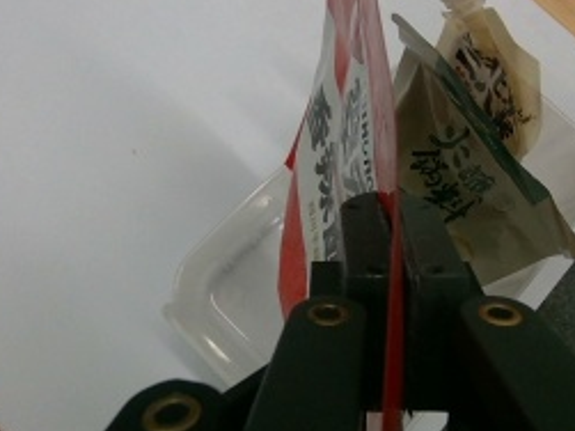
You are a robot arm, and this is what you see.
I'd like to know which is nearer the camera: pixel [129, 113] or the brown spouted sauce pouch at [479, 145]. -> the brown spouted sauce pouch at [479, 145]
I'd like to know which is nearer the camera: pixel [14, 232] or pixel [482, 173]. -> pixel [482, 173]
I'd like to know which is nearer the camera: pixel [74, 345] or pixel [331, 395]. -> pixel [331, 395]
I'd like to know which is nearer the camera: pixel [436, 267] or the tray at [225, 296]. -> pixel [436, 267]
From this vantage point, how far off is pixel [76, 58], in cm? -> The camera is 37 cm from pixel [76, 58].
